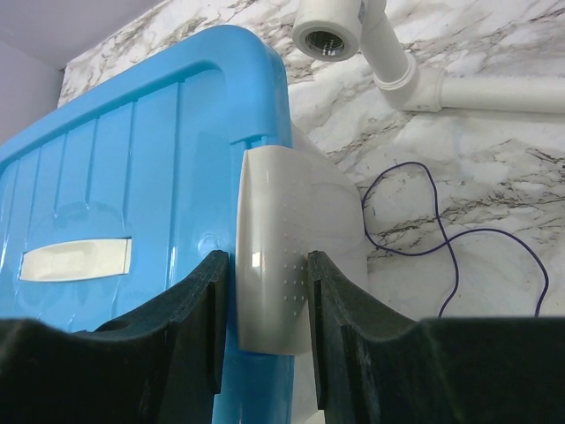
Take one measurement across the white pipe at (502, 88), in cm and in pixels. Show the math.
Physical span ≈ 2.4 cm
Opposite edges: (502, 77), (502, 110)
Span in the image = 110 − 77 = 33 px
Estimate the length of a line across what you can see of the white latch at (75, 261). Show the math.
Physical span ≈ 2.5 cm
Opposite edges: (74, 241), (77, 279)
Span in the image = √((77 − 74)² + (279 − 241)²) = 38 px
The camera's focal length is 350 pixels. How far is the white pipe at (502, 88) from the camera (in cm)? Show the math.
Depth = focal length × physical span ÷ span in the image = 350 × 2.4 ÷ 33 = 25.5 cm
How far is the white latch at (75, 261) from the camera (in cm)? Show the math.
Depth = focal length × physical span ÷ span in the image = 350 × 2.5 ÷ 38 = 23.0 cm
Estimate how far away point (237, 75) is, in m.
0.159
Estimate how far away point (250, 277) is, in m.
0.132
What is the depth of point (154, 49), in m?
0.567
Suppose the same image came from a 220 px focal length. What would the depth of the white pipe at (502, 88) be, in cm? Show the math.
Depth = focal length × physical span ÷ span in the image = 220 × 2.4 ÷ 33 = 16.0 cm
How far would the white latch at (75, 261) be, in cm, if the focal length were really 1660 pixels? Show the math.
Depth = focal length × physical span ÷ span in the image = 1660 × 2.5 ÷ 38 = 109.2 cm
